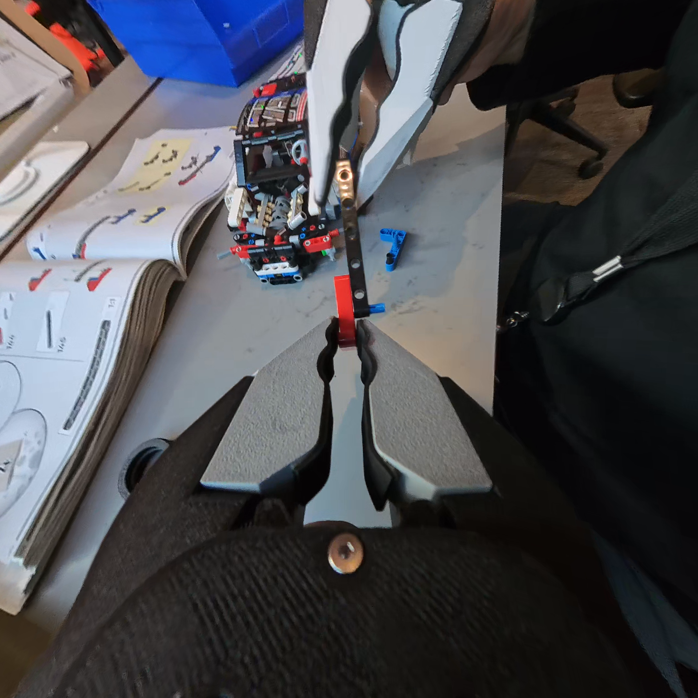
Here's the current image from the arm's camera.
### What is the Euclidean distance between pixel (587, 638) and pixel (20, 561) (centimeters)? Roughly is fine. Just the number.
29

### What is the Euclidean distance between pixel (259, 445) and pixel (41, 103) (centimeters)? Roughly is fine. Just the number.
59

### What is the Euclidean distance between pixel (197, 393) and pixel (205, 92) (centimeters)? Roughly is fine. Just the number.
53

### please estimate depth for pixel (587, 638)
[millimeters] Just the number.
41

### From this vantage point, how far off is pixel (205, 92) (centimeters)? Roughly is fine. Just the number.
48

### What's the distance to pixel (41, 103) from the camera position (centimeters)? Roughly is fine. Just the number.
37

